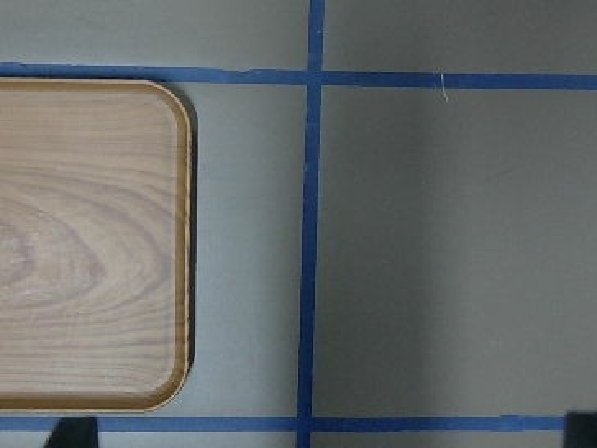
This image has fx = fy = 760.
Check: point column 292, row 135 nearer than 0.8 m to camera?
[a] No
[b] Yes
[b] Yes
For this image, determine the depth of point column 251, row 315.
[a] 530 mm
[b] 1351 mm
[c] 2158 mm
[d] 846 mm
[a] 530 mm
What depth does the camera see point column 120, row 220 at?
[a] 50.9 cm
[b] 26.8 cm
[a] 50.9 cm
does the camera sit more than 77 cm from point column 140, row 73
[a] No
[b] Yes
[a] No
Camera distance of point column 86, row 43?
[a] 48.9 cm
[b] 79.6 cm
[a] 48.9 cm
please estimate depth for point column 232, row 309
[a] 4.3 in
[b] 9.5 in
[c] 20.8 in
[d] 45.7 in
[c] 20.8 in
